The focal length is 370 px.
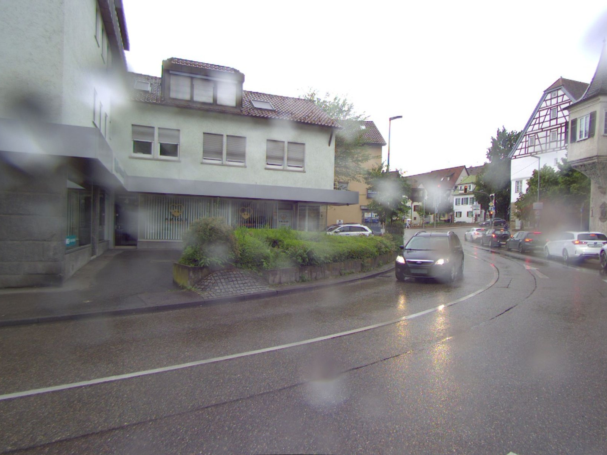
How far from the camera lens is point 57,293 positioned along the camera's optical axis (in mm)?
8175

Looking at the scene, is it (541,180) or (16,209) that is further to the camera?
(541,180)

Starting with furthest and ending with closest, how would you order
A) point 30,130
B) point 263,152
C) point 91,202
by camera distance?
point 263,152 → point 91,202 → point 30,130

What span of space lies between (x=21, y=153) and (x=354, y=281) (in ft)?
34.0

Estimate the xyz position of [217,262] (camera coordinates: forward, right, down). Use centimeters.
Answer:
(947, -218, 85)

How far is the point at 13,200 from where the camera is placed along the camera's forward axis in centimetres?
825

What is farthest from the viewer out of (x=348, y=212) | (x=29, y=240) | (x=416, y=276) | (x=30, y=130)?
(x=348, y=212)

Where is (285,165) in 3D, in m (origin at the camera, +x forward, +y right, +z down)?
(20.20, -0.95, -3.19)

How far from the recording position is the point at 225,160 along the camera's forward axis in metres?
19.0

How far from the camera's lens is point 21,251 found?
836 centimetres

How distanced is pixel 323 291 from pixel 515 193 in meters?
52.1

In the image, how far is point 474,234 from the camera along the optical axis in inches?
1486

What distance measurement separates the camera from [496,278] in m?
11.6

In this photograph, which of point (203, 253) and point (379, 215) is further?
point (379, 215)

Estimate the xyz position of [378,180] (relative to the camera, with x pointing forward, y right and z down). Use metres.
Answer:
(19.72, 3.91, -2.39)

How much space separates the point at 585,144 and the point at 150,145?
2534cm

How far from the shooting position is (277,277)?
1034 cm

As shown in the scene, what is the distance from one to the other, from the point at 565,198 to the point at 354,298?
30168 millimetres

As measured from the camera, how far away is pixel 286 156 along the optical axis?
20144 mm

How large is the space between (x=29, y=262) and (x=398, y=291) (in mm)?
9983

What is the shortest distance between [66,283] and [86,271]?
1.49 meters

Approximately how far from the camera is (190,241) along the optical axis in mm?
9951

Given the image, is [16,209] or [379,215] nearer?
[16,209]
